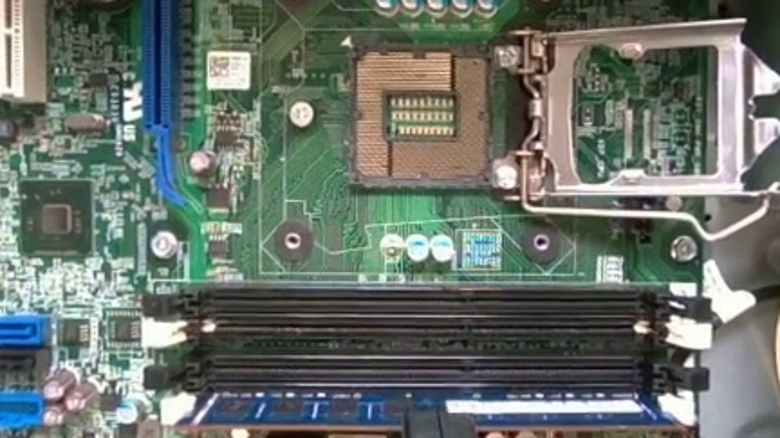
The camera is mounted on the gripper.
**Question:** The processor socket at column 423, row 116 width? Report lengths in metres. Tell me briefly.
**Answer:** I'd say 0.040 m.

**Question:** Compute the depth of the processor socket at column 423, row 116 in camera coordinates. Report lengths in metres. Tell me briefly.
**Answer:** 0.214 m.

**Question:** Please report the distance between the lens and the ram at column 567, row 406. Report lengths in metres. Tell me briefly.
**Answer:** The camera is 0.199 m from the ram at column 567, row 406.

